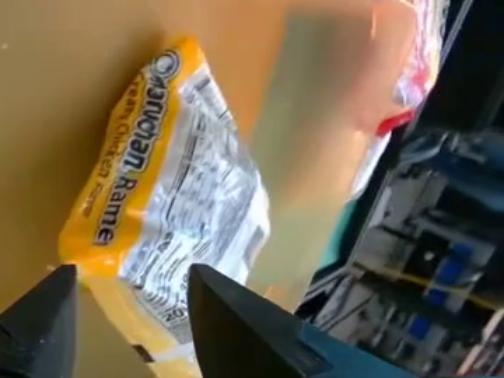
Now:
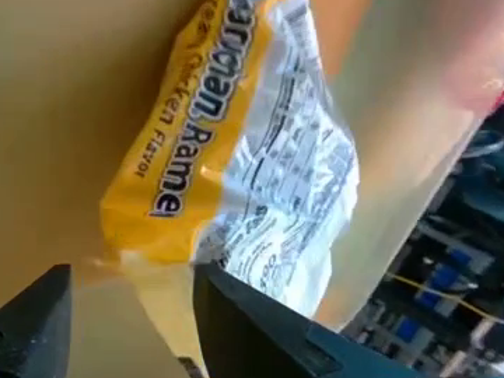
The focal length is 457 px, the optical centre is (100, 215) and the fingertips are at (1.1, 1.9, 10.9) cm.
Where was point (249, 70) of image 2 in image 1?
[164, 132]
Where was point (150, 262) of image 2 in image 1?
[95, 277]
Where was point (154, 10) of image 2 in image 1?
[92, 94]
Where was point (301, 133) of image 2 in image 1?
[203, 176]
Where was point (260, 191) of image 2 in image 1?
[173, 220]
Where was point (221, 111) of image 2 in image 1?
[143, 165]
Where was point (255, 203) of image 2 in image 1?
[165, 231]
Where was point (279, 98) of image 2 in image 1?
[184, 152]
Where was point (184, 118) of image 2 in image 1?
[116, 172]
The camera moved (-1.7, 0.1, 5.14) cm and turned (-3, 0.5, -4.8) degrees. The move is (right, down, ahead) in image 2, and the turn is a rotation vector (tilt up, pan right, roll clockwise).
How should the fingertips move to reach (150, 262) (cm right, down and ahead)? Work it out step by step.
In image 1: (95, 277)
Lens distortion: small
Corrected for the turn = (95, 277) rotated by (3, -0.5, 4.8) degrees = (87, 252)
Disparity in x = 87 - 150 = -63 px
Pixels from centre = 87 - 100 = -13 px
Depth = (focal length * move right - pixels from centre * move ahead) / disparity = (457 * (-1.7) - (-13) * 5.14) / (-63) = (-776.9 - (-66.82)) / (-63) = -710.08 / (-63) = 11.3 cm
Right of the camera = (x - centre x) * depth / focal length = (150 - 100) * 11.3 / 457 = 1.2 cm
Down from the camera = (y - centre y) * depth / focal length = (262 - 215) * 11.3 / 457 = 1.2 cm
From the fingertips = (right, down, depth) - fingertips = (1.2, 1.2, 11.3) - (1.1, 1.9, 10.9) = (0.1, -0.7, 0.4) cm
If I closed now, would that point be between the fingertips? maybe
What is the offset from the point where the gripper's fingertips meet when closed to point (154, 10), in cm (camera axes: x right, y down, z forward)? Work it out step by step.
In image 1: (92, 94)
Lens distortion: small
Corrected for the turn = (92, 94) rotated by (3, -0.5, 4.8) degrees = (99, 68)
Disparity in y = 68 - 10 = 58 px
Pixels from centre = 68 - 215 = -147 px
Depth = (focal length * move down - pixels from centre * move ahead) / disparity = (457 * 0.1 - (-147) * 5.14) / 58 = (45.7 - (-755.58)) / 58 = 801.28 / 58 = 13.8 cm
Right of the camera = (x - centre x) * depth / focal length = (154 - 100) * 13.8 / 457 = 1.6 cm
Down from the camera = (y - centre y) * depth / focal length = (10 - 215) * 13.8 / 457 = -6.2 cm
From the fingertips = (right, down, depth) - fingertips = (1.6, -6.2, 13.8) - (1.1, 1.9, 10.9) = (0.5, -8.1, 2.9) cm
If I closed now, would that point be between the fingertips? no
